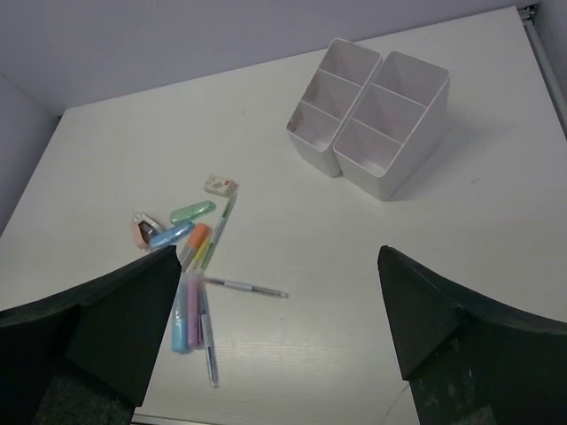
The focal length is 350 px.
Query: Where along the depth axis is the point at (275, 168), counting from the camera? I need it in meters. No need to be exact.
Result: 0.62 meters
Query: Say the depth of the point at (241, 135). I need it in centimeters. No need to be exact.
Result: 68 centimeters
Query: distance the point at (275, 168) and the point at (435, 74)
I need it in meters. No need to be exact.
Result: 0.29 meters
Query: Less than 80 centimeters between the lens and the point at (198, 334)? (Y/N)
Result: Y
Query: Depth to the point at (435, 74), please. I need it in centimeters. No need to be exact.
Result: 45 centimeters
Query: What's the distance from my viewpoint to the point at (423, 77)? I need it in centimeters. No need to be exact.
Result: 46 centimeters
